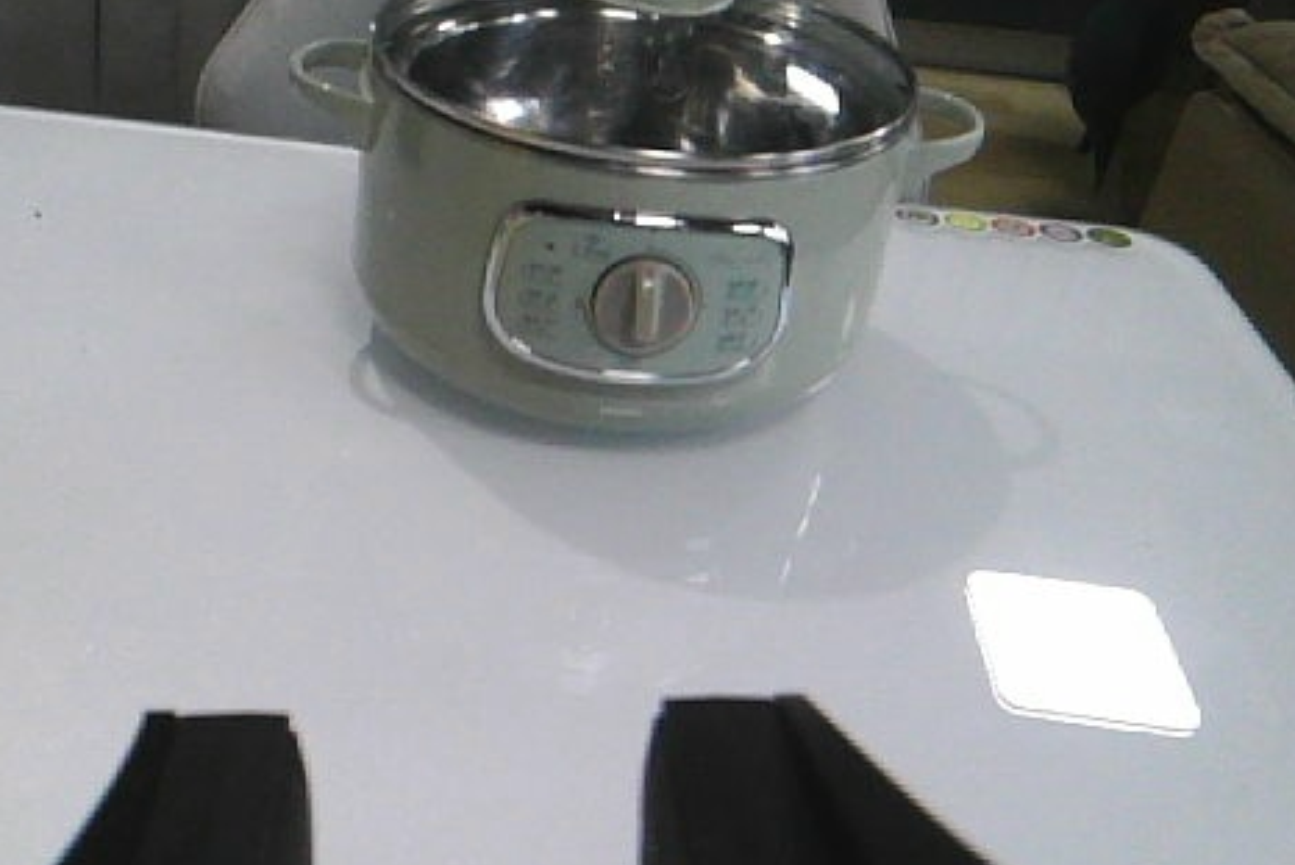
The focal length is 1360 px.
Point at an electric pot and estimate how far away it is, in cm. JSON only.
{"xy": [640, 165], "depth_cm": 51.4}
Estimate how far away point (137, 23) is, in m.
1.465
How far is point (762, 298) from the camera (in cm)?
54.4
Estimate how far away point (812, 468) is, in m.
0.605
